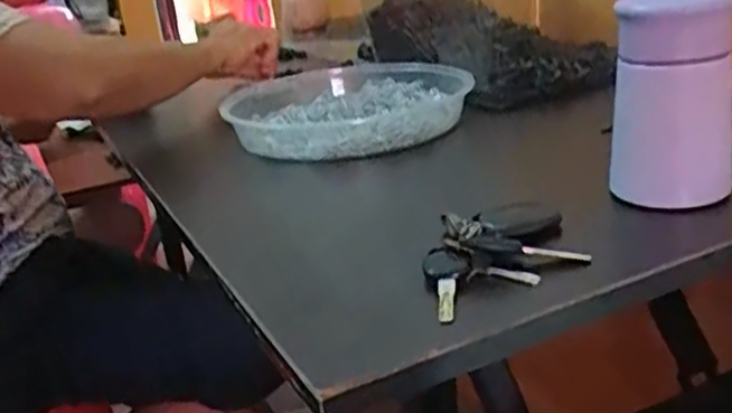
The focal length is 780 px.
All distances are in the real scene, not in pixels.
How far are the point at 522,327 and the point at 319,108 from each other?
1.582 feet

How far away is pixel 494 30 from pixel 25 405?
682mm

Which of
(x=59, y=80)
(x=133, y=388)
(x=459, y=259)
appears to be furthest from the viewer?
(x=133, y=388)

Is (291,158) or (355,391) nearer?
(355,391)

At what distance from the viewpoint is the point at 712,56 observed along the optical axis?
18.71 inches

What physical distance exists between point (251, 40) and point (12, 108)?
34.1 cm

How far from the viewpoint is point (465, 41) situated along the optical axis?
87.9 cm

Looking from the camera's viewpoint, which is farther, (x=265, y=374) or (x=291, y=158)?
(x=265, y=374)

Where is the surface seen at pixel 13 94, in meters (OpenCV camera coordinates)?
(-0.354, -0.112, 0.784)

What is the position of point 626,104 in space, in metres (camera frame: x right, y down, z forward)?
(0.168, -0.066, 0.503)

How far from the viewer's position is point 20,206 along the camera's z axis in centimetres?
87.8

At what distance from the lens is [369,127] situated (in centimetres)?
69.8

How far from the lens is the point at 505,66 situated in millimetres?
824

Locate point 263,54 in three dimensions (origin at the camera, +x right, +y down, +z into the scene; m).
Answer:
(-0.143, -0.212, 1.086)

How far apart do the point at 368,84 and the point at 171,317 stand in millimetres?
349

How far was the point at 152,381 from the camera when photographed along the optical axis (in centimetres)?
93.7

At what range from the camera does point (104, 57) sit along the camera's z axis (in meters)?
0.764

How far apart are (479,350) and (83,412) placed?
0.632m

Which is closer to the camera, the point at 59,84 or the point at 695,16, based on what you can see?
the point at 695,16

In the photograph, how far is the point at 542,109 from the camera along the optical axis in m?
0.795

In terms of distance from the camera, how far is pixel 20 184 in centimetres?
89.7

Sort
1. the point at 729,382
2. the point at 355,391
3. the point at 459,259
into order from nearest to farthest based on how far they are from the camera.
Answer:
1. the point at 355,391
2. the point at 459,259
3. the point at 729,382

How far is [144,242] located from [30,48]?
3.239 feet
